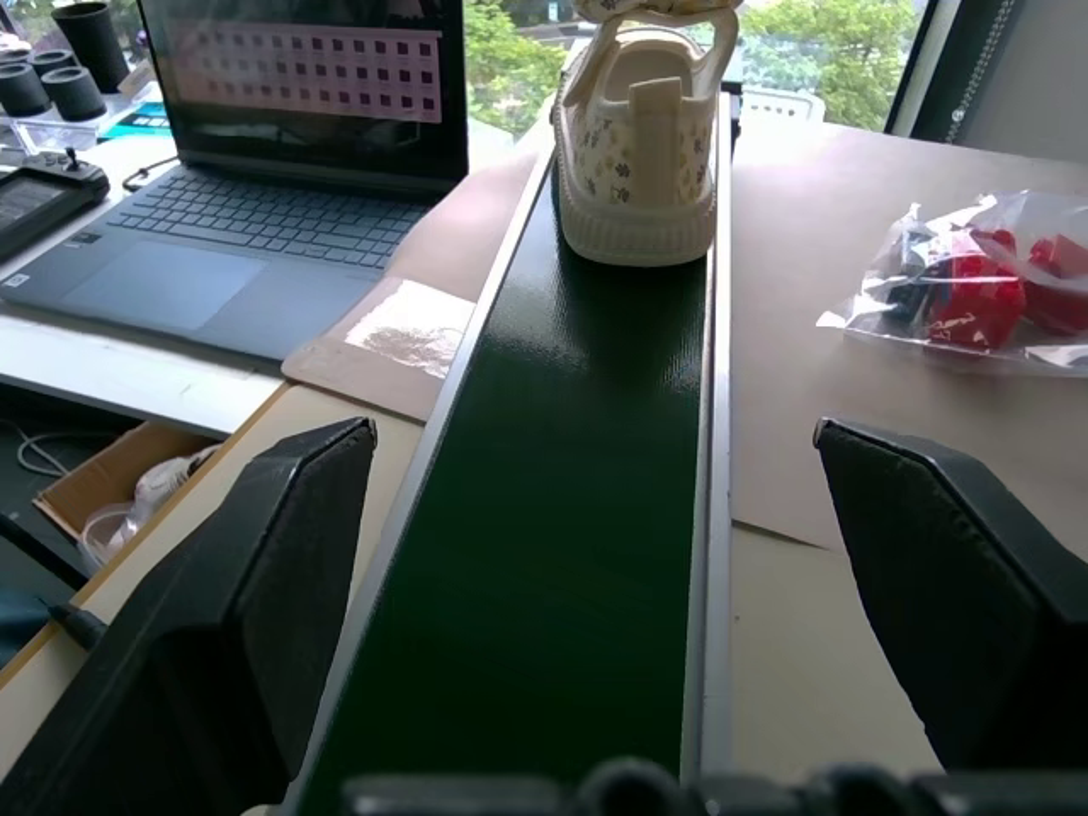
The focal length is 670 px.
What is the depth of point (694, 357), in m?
0.233
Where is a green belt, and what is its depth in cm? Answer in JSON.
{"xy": [522, 646], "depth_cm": 15.8}
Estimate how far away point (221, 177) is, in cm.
62.7
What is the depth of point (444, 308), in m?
0.352
